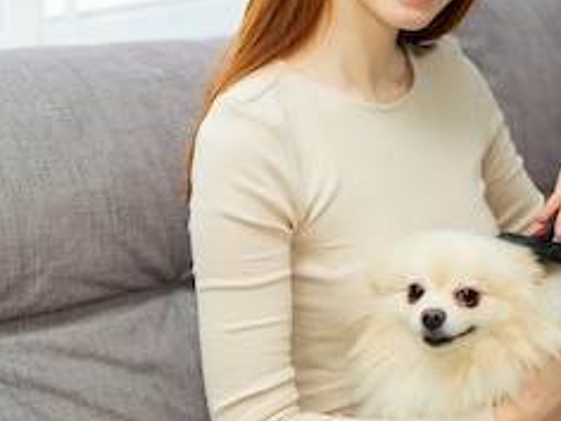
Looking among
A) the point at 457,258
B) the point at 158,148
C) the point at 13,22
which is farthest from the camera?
the point at 13,22

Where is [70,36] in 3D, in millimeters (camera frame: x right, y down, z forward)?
(-283, -234, 2525)

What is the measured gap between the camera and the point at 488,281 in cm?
177

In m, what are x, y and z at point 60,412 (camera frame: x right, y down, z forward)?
(-0.23, 0.22, 2.00)

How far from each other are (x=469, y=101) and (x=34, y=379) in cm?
56

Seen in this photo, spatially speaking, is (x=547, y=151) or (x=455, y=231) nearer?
(x=455, y=231)

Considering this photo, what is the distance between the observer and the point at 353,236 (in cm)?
184

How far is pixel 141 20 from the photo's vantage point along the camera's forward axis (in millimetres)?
2634

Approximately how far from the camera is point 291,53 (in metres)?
1.89

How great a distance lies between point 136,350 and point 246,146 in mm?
378

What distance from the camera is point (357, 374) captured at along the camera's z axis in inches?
72.3

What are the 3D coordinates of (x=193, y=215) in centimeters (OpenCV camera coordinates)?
(-8, 0, 178)

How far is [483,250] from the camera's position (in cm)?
178

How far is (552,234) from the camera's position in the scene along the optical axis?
191 centimetres

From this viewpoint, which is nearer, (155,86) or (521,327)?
(521,327)

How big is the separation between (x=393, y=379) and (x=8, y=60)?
61 cm

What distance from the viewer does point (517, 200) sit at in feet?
6.83

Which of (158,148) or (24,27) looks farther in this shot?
(24,27)

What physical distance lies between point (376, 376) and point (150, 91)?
496 millimetres

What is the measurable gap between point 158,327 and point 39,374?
16cm

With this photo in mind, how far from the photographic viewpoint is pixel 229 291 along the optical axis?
175 centimetres

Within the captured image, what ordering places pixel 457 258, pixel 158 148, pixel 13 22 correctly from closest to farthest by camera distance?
pixel 457 258 < pixel 158 148 < pixel 13 22

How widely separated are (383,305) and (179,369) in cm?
37
